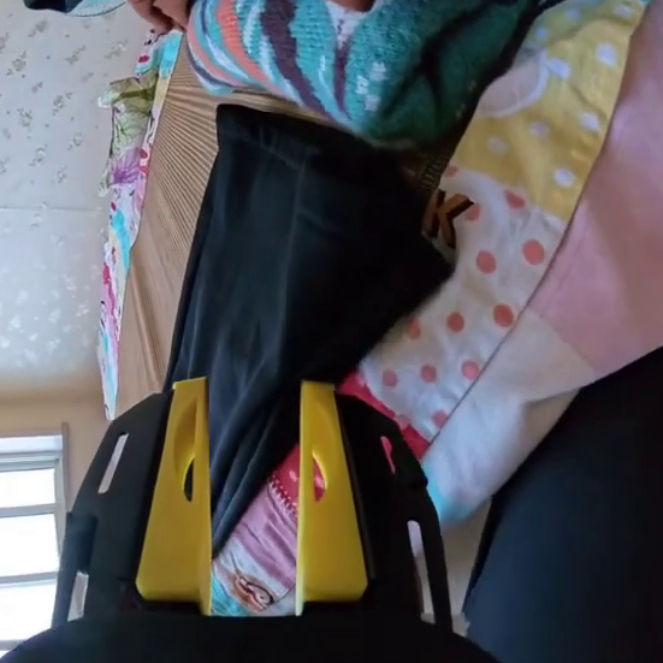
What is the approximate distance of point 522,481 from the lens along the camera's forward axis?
157 mm

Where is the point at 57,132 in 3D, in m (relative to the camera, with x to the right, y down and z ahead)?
(-1.223, -1.052, 1.152)

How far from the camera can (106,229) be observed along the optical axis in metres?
1.616

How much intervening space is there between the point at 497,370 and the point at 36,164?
79.08 inches

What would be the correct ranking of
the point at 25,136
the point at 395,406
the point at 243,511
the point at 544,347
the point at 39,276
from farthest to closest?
the point at 39,276 → the point at 25,136 → the point at 243,511 → the point at 395,406 → the point at 544,347

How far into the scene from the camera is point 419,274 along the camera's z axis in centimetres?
17.1

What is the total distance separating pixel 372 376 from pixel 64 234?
6.702 ft

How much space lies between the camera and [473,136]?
0.149 metres

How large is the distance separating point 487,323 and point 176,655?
0.533 ft

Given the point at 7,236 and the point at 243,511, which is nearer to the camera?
the point at 243,511

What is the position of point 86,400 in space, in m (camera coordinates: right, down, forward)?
(-1.940, 0.493, 2.175)

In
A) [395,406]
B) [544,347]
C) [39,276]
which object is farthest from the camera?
[39,276]

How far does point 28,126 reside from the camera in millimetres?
1042

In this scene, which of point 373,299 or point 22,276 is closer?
point 373,299

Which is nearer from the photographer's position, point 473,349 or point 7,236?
point 473,349

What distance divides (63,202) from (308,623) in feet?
6.768

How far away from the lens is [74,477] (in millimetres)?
1706

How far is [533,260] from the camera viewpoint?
135mm

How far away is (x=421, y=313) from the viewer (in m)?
0.173

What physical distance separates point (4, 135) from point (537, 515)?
2.102 m

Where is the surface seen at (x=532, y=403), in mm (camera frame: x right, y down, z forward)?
(93, 28, 142)

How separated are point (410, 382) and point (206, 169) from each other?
461 mm

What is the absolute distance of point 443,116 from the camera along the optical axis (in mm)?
161
